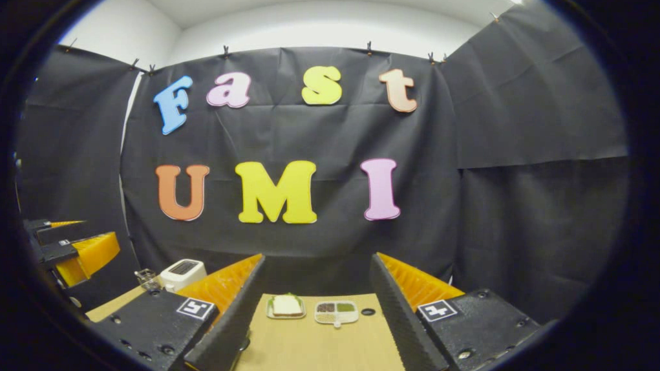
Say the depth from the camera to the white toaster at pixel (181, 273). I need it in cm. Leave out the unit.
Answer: 56.6
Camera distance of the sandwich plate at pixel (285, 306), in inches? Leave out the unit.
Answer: 25.3
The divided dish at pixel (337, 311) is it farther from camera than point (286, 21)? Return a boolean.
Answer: false
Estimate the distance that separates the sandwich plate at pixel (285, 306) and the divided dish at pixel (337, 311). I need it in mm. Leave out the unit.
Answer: 194
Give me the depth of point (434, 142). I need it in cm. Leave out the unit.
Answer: 91.6
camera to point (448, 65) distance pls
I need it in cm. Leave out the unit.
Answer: 82.9
